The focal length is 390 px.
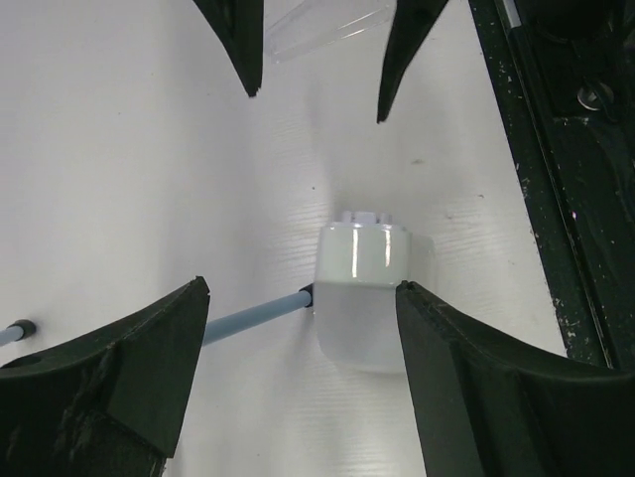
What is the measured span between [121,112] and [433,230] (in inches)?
14.64

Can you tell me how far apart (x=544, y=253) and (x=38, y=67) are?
0.62m

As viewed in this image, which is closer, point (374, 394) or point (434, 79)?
point (374, 394)

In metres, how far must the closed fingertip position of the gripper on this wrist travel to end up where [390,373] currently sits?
0.20

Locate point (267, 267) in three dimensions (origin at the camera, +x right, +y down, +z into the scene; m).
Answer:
(-0.050, 0.023, 0.369)

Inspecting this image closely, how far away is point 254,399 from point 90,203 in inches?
10.87

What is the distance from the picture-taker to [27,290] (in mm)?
404

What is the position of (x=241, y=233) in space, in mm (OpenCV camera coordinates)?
(-77, -10, 382)

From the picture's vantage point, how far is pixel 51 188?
0.43 m

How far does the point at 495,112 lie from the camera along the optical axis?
1.224 ft

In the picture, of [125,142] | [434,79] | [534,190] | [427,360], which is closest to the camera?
[427,360]

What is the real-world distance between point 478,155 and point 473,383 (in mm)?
330

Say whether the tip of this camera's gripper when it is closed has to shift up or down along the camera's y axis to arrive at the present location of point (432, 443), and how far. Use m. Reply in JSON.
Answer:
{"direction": "down", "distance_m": 0.037}

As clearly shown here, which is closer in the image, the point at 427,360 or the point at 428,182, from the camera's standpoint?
the point at 427,360

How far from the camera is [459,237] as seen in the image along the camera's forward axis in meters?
0.35

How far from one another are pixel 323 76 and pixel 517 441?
411 mm

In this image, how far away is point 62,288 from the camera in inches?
15.66

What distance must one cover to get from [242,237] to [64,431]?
320 mm

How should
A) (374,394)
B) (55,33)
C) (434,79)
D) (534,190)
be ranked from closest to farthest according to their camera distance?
(374,394) → (534,190) → (434,79) → (55,33)

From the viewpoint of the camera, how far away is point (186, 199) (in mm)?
402

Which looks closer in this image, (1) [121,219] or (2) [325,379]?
(2) [325,379]

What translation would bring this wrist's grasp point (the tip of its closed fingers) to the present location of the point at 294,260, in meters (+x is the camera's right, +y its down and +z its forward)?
(-0.018, -0.002, 0.217)

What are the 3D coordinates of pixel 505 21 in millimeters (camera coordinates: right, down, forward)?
(193, -231, 401)

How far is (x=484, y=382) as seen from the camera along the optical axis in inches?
2.88

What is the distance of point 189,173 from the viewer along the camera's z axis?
41.0cm

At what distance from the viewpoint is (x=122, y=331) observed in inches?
3.71

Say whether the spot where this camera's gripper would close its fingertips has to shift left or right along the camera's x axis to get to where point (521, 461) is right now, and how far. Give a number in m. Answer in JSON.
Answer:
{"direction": "right", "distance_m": 0.041}
